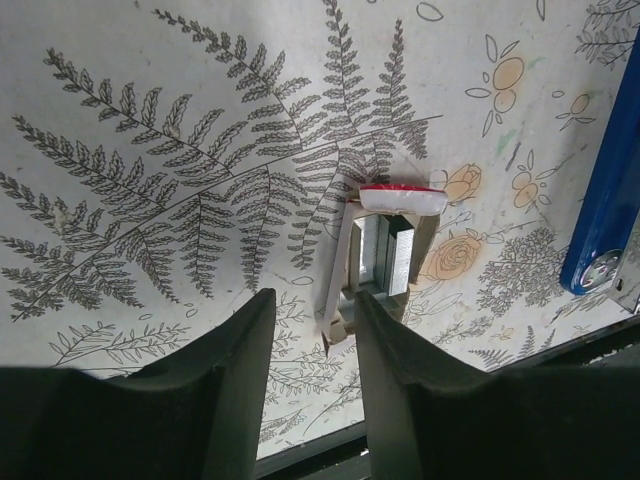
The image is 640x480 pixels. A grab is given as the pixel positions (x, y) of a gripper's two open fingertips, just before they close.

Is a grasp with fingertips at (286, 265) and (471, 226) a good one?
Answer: Yes

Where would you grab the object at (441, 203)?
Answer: [[282, 229], [462, 253]]

